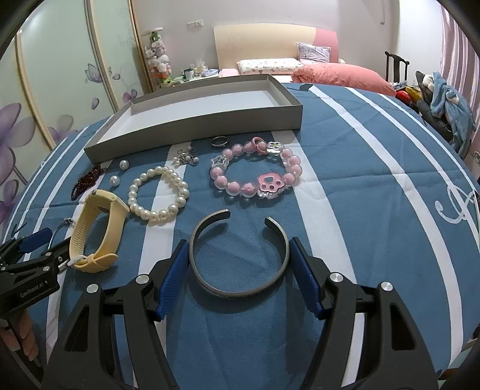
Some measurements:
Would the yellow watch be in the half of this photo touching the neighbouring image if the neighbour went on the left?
Yes.

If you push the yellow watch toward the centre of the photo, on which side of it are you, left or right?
Left.

